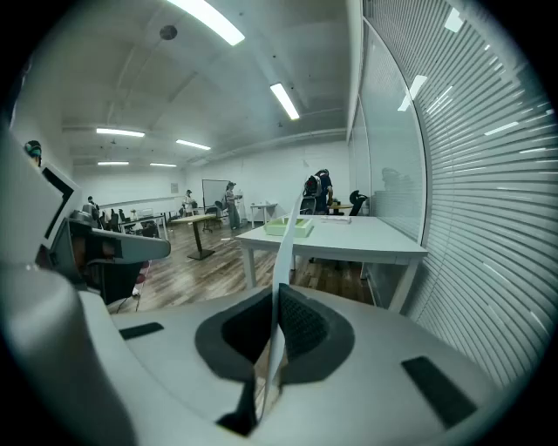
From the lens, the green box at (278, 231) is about 0.77 m away.
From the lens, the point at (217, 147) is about 4.69 m away.
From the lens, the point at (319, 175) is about 2.32 m away.
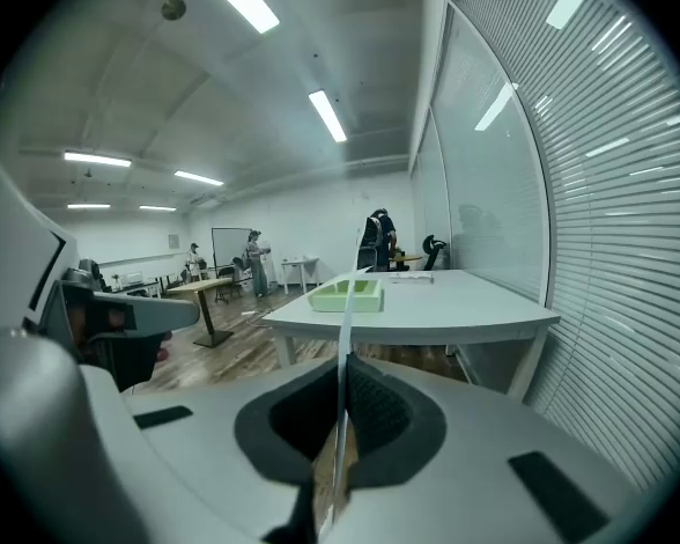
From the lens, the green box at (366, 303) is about 0.59 m away.
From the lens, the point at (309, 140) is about 3.56 m away.
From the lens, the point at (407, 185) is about 3.54 m away.
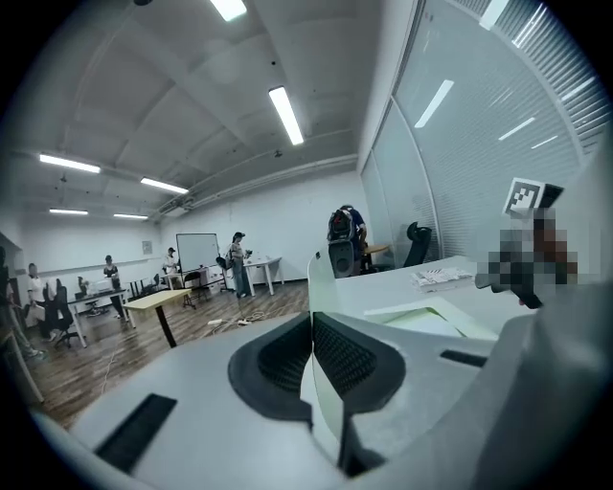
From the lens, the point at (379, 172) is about 2.04 m away.
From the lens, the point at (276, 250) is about 3.74 m away.
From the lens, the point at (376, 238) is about 2.90 m away.
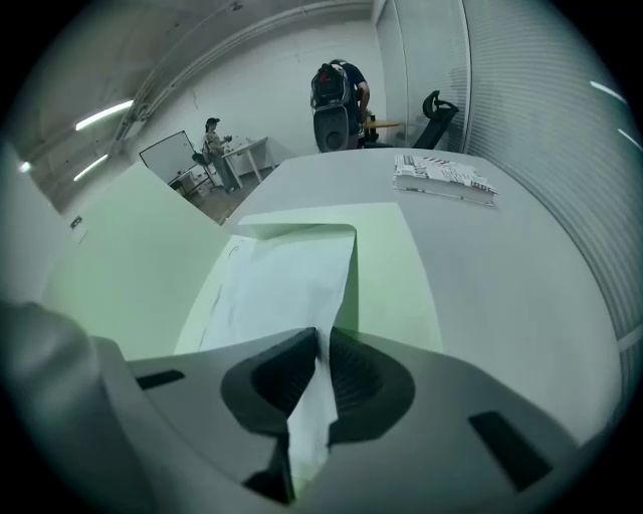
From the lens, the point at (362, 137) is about 1.71 m away.
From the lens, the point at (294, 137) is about 2.57 m away.
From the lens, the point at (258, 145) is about 2.73 m away.
